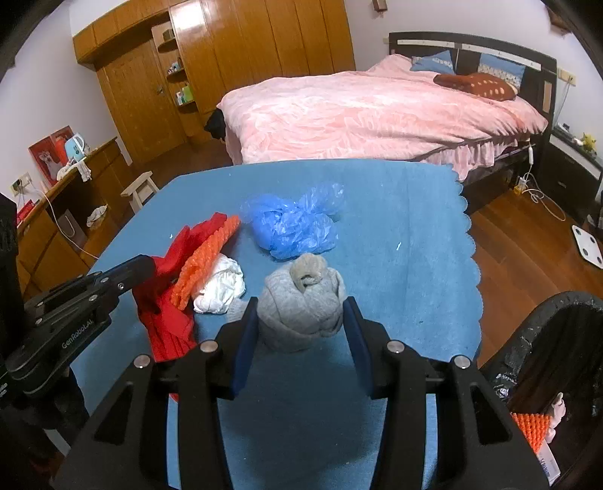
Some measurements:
**Question:** I need the actual distance from the spot at column 187, row 106 to the spot at column 391, row 332, not the on-screen one. Measure in inches. Answer in a sentence.
**Answer:** distance from the spot at column 187, row 106 to the spot at column 391, row 332 is roughly 129.0 inches

**Question:** Could you work out the distance between the spot at column 276, row 306 and the spot at column 360, row 225, in inches? Answer in a sentence.
**Answer:** The Euclidean distance from the spot at column 276, row 306 to the spot at column 360, row 225 measures 6.9 inches.

**Question:** If you measured straight from the spot at column 419, row 196 to the spot at column 368, row 271 with a ruler, what would you get, in inches? Answer in a sentence.
**Answer:** The straight-line distance between the spot at column 419, row 196 and the spot at column 368, row 271 is 5.6 inches.

**Question:** How much more depth does the spot at column 360, row 225 have than the spot at column 391, row 332, in inches? Answer in a sentence.
**Answer:** The spot at column 360, row 225 sits deeper in the scene than the spot at column 391, row 332, by 3.5 inches.

**Question:** In this picture, how far from the camera is the spot at column 276, row 306, in inches? Answer in a sentence.
**Answer:** The spot at column 276, row 306 lies at roughly 4.0 inches from the camera.

**Question:** Is the spot at column 419, row 196 less than 8 inches from the camera? Write 1 for yes and 0 for no.
**Answer:** 0

